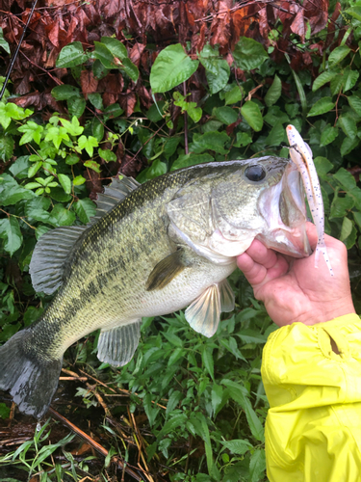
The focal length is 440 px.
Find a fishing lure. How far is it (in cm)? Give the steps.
Location: (309, 188)
Edge pixels: (290, 124), (332, 275)
Apparent size = √((332 - 290)² + (275 - 124)²) = 157 px
Actual size ≈ 12.5 cm
Distance from the camera = focal length · actual size / apparent size = 440 · 12.5 / 157 = 35.0 cm
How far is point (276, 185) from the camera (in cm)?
39.9
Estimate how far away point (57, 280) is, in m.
0.505
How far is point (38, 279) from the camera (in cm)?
50.3
